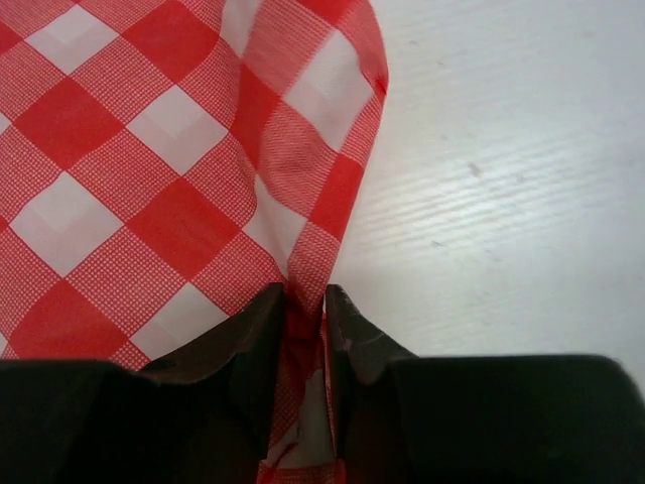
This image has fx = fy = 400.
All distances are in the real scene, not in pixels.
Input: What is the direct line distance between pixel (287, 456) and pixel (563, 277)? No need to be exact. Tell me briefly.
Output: The distance is about 13 centimeters.
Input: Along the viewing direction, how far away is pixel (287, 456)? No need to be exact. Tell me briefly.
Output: Depth: 14 centimeters.
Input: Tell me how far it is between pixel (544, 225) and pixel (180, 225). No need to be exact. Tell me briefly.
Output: ~15 centimeters
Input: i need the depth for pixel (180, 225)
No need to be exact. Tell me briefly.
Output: Around 15 centimeters.
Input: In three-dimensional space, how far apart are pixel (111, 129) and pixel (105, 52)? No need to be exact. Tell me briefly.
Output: About 3 centimeters, straight-line.
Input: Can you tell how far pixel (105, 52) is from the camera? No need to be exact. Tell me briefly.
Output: It's roughly 16 centimeters from the lens.
